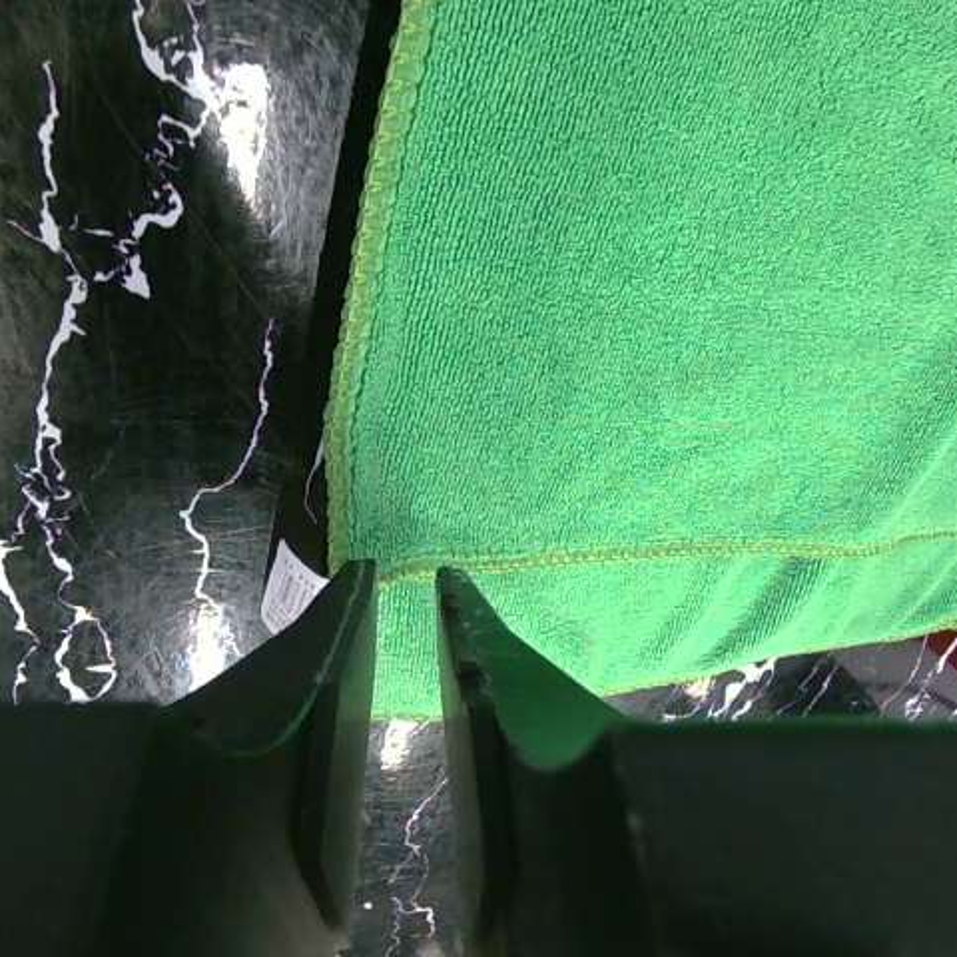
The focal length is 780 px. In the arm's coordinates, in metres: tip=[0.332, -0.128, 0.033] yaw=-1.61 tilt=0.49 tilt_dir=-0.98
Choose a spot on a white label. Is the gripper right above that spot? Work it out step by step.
White label: at (296, 587)
Where the gripper would land: (376, 540)
Error right in the picture ≈ -0.016 m
Error up in the picture ≈ -0.015 m
Picture right, in the arm's axes = (cos(yaw), sin(yaw)) = (cos(-1.61), sin(-1.61)) = (-0.039, -0.999)
Picture up, in the arm's axes = (-sin(yaw), cos(yaw)) = (0.999, -0.039)
Move = error right · picture right + error up · picture up = -0.016 · (-0.039, -0.999) + (-0.015) · (0.999, -0.039) = (-0.014, 0.017) m
Goal = tip + move = (0.332, -0.128) + (-0.014, 0.017) = (0.318, -0.111) m
Distance to move = √((-0.014)² + 0.017²) = 0.022 m
Lined up (within 0.02 m)? 0.022 ≥ 0.02, so no
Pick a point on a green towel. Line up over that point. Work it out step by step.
Green towel: at (694, 353)
Where the gripper would land: (376, 540)
Error right in the picture ≈ 0.072 m
Error up in the picture ≈ 0.031 m
Picture right, in the arm's axes = (cos(yaw), sin(yaw)) = (cos(-1.61), sin(-1.61)) = (-0.039, -0.999)
Picture up, in the arm's axes = (-sin(yaw), cos(yaw)) = (0.999, -0.039)
Move = error right · picture right + error up · picture up = 0.072 · (-0.039, -0.999) + 0.031 · (0.999, -0.039) = (0.028, -0.073) m
Goal = tip + move = (0.332, -0.128) + (0.028, -0.073) = (0.360, -0.201) m
Distance to move = √(0.028² + (-0.073)²) = 0.078 m
Lined up before moving (within 0.02 m)? 0.078 ≥ 0.02, so no
